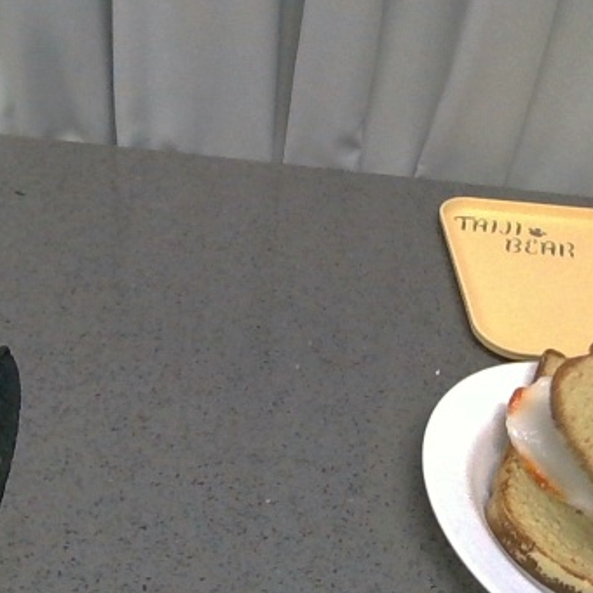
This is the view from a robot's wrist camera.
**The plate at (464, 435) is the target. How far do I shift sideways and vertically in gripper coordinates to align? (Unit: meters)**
0.125 meters to the right; 0.241 meters down

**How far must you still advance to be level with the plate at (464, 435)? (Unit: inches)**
~8.9 inches

